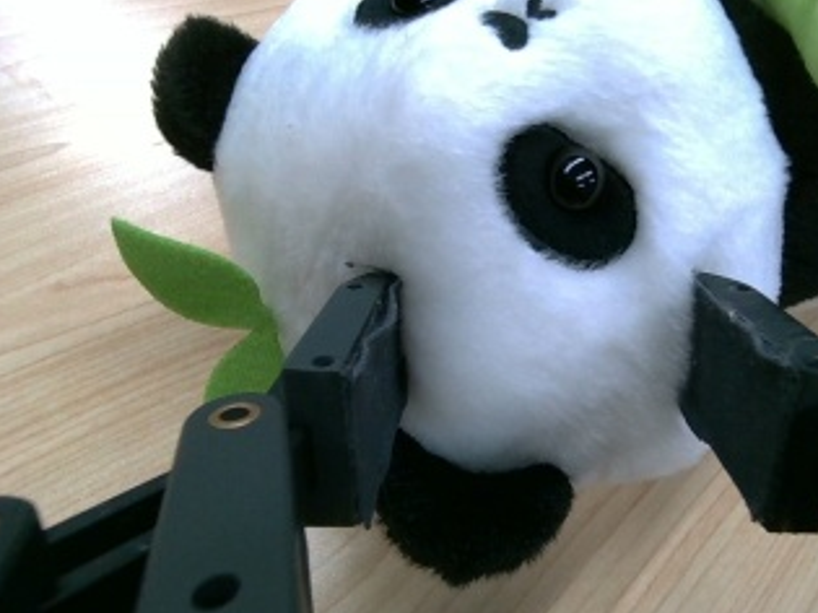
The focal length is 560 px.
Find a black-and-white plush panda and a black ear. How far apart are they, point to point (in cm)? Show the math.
Black-and-white plush panda: pixel (546, 151), depth ≈ 8.2 cm
Black ear: pixel (209, 48), depth ≈ 10.7 cm
Offset in the image plane ≈ 6.7 cm
Depth offset = 10.7 − 8.2 = 2.5 cm
Straight-line distance = √(offset in the image plane² + depth offset²) = √(6.7² + 2.5²) = 7.2 cm
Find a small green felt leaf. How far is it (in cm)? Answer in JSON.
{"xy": [193, 279], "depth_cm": 11.9}
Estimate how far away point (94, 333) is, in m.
0.152
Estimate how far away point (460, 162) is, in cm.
8.1
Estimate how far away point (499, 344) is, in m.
0.085
